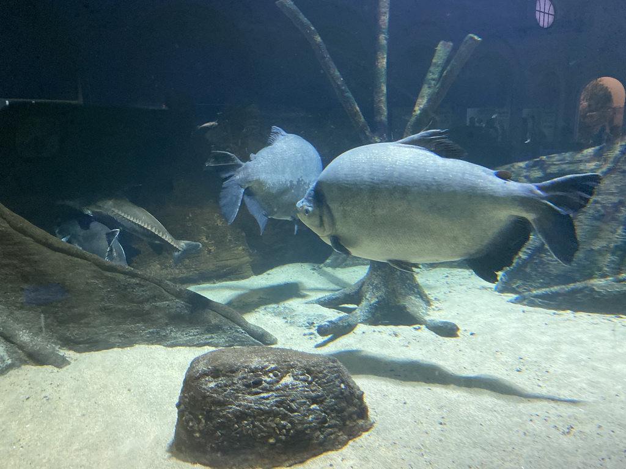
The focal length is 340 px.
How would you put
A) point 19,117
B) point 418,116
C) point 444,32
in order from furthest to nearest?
point 444,32
point 418,116
point 19,117

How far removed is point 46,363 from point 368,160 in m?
2.71

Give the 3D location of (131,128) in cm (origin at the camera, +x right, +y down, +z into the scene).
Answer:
(-252, -147, 476)

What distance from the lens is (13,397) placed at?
7.07 feet

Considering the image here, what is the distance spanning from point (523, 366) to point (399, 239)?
1517 millimetres

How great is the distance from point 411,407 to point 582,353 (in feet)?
5.56

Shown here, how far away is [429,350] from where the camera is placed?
2.98 metres

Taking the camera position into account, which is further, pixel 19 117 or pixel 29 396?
pixel 19 117

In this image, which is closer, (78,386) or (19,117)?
(78,386)

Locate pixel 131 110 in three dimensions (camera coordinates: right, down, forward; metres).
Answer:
(-2.49, -1.70, 4.71)

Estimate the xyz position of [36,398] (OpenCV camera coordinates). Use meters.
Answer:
(-1.74, 1.03, 2.16)

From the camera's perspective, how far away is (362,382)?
7.98 ft

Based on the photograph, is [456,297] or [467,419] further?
[456,297]

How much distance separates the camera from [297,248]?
617cm

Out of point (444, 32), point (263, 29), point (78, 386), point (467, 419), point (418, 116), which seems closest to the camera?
point (467, 419)

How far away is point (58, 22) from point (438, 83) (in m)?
6.01

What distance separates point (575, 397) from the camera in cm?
218

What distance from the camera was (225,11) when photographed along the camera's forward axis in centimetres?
693

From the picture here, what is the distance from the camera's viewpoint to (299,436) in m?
1.69

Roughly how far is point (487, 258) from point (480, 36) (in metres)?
9.14

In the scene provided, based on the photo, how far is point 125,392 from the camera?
2.28 m

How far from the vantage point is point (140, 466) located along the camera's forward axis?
66.0 inches

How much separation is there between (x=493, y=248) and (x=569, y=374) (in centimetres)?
130
